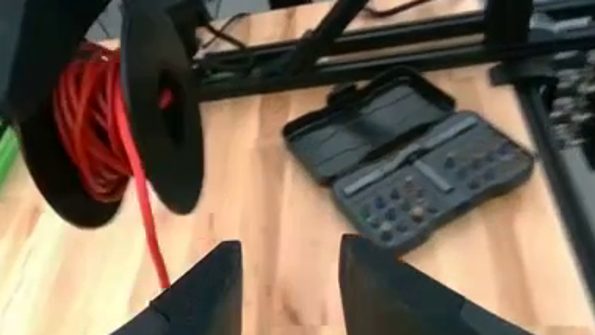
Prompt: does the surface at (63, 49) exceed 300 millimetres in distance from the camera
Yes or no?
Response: No

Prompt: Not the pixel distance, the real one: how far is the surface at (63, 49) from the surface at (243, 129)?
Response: ~44.5 centimetres

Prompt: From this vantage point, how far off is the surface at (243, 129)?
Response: ~58.4 centimetres

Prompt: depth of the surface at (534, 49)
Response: ~55.6 centimetres

